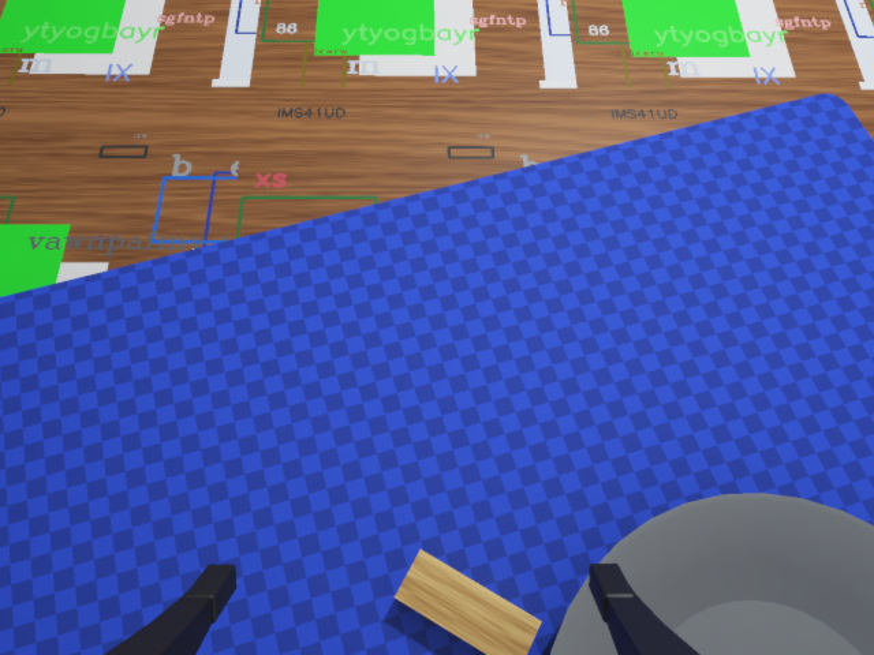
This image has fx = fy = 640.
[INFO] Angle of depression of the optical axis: 67 degrees
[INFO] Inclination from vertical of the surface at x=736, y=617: 90 degrees
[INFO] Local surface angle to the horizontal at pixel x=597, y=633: 29 degrees
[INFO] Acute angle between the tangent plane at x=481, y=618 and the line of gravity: 90 degrees
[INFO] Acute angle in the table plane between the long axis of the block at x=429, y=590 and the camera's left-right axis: 29 degrees
